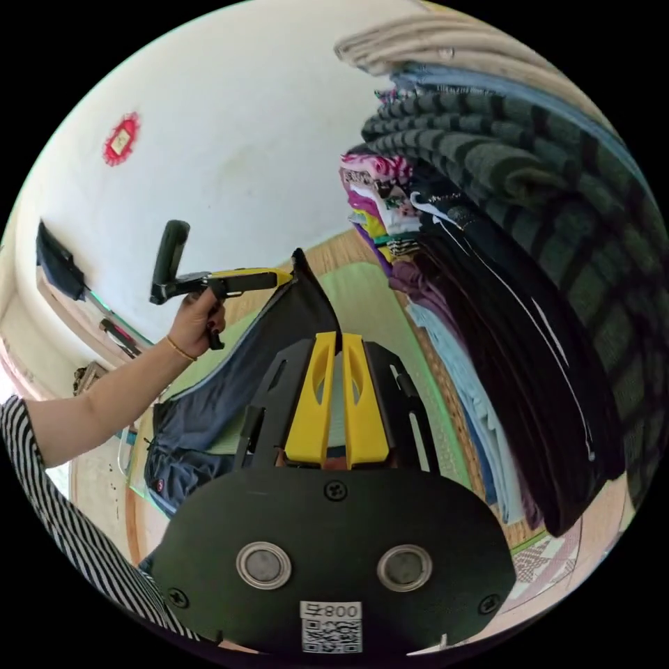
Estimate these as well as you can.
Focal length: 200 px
the green mat near x=362, y=293 ↔ the point at x=371, y=193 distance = 24.1 centimeters
depth reading for the green mat near x=362, y=293 = 49.0 centimeters
the point at x=317, y=445 ↔ the point at x=288, y=472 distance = 1.5 centimeters
the point at x=288, y=472 distance from lens = 4.8 centimeters
